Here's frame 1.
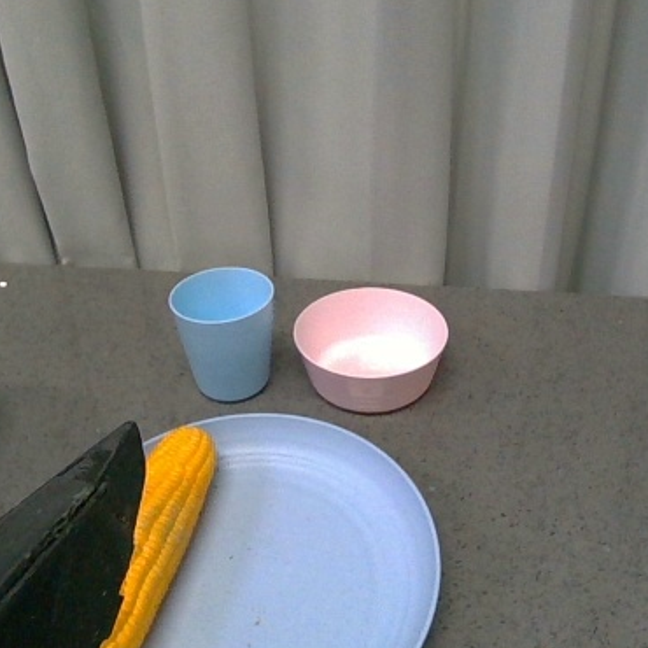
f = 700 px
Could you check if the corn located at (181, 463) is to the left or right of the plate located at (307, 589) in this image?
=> Left
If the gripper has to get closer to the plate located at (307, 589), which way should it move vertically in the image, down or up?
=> Down
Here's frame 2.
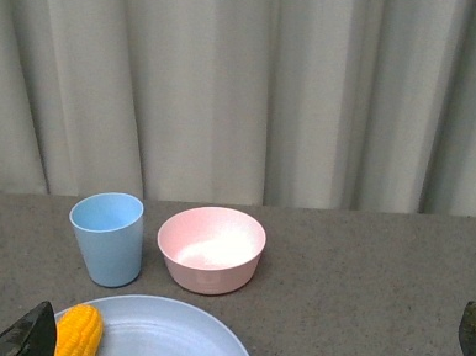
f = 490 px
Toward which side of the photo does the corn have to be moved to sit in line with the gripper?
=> Right
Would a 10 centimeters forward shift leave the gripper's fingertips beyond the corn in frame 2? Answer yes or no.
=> No
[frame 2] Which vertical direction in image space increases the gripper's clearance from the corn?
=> Up
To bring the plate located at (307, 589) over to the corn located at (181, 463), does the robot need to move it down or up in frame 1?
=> Up
